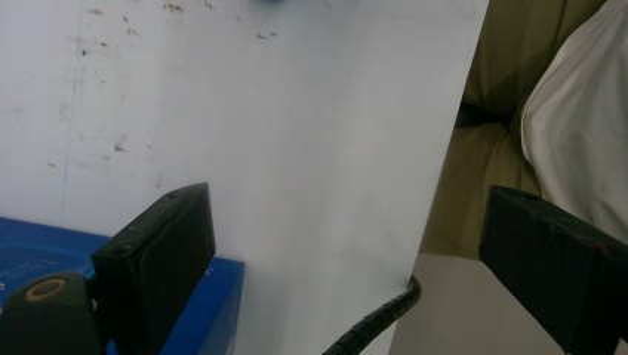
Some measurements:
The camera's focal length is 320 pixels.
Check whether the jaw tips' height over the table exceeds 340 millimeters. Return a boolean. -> False
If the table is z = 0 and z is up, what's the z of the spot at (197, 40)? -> 0 millimeters
